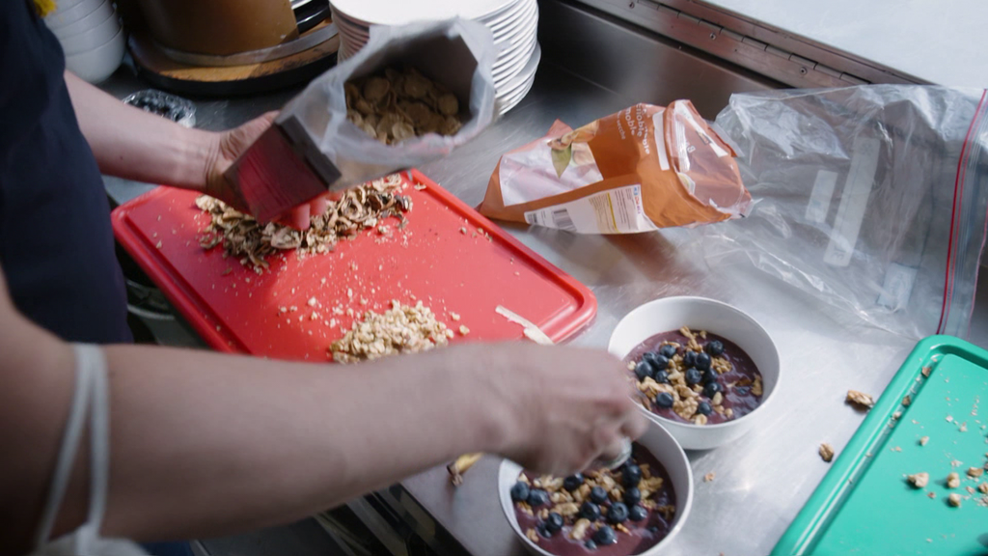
### Before I do anything, I need to know how wide the paper bag of granola @ (x=620, y=175) is. Tell me briefly.
That'd be about 11.2 cm.

### Tell me the actual length of the white ceramic bowl @ (x=657, y=449). Tell me briefly.
14.1 cm.

### From this vantage point, how far off is the white ceramic bowl @ (x=657, y=449)? Tell me briefly.
It's roughly 65.2 cm from the lens.

### What's the range from the camera to the paper bag of granola @ (x=620, y=175)? Tell me briefly.
The camera is 81.8 cm from the paper bag of granola @ (x=620, y=175).

